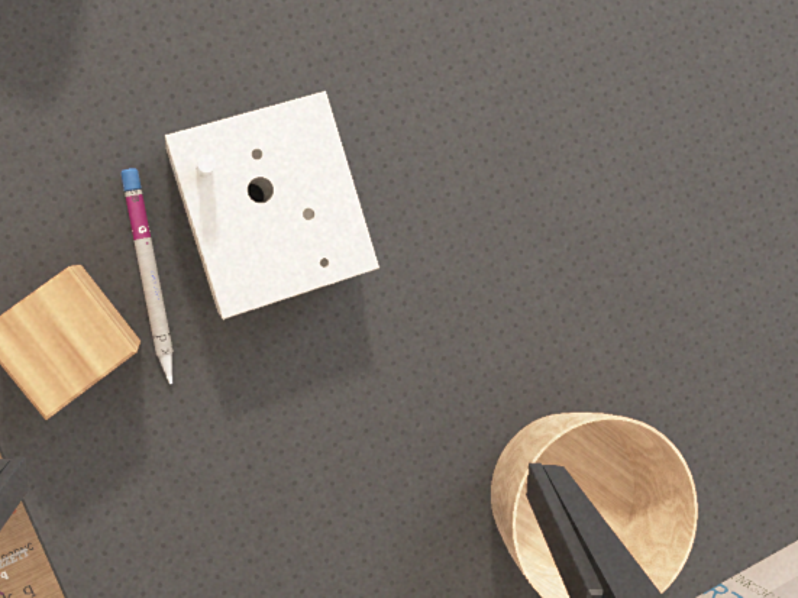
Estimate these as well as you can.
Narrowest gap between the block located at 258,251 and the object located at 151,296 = 1.7 centimetres
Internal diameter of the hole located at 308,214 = 0.6 centimetres
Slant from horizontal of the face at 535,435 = 80°
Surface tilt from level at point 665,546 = 82°
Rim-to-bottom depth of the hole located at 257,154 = 0.6 centimetres
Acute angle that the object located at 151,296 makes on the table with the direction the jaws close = 79°
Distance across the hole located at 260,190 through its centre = 1.3 centimetres
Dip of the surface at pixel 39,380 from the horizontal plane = 0°
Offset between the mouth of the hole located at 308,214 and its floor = 0.5 centimetres
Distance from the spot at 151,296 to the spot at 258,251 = 6.6 centimetres
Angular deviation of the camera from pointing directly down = 16°
